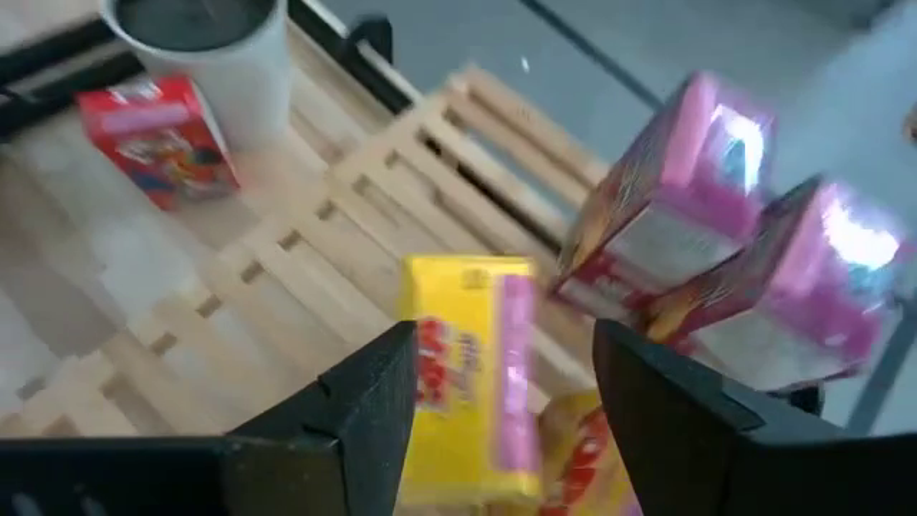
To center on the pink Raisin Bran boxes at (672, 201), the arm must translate right.
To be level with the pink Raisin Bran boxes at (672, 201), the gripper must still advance 6.7 cm.
